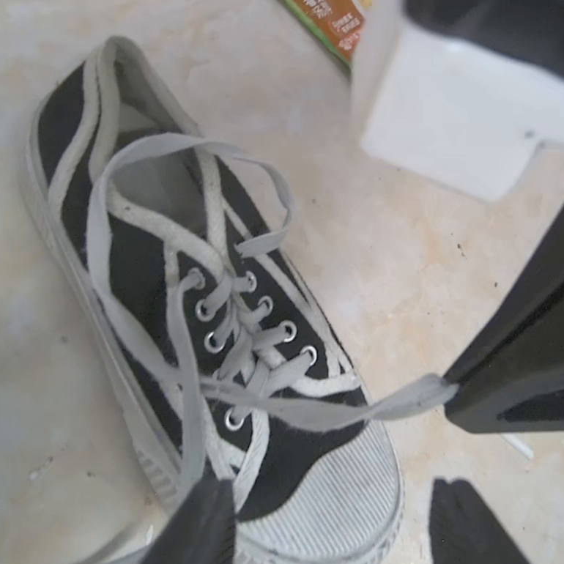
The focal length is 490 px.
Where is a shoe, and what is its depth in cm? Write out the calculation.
Position in the image: (162, 244)
Edges: (41, 106), (387, 551)
Size in the image = √((387 - 41)² + (551 - 106)²) = 564 px
True size ≈ 22.5 cm
Distance = focal length × true size / size in the image = 490 × 22.5 / 564 = 19.5 cm
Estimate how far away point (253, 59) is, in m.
0.343
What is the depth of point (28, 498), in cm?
18.7
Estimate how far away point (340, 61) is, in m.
0.382
